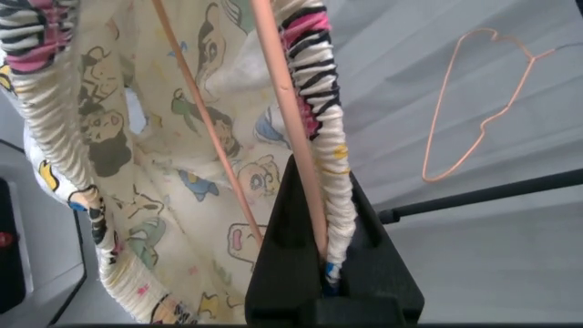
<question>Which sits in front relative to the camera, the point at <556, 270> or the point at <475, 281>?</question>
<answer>The point at <556, 270> is nearer.</answer>
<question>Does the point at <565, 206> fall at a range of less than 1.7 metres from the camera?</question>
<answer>yes</answer>
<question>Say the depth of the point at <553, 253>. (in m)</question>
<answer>It's about 0.899 metres away.</answer>
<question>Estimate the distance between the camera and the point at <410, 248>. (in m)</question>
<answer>It's 1.268 metres away.</answer>
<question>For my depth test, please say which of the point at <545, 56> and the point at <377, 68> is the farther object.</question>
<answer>It's the point at <377, 68>.</answer>
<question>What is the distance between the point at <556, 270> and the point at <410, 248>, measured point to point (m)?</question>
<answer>Around 0.478 metres.</answer>
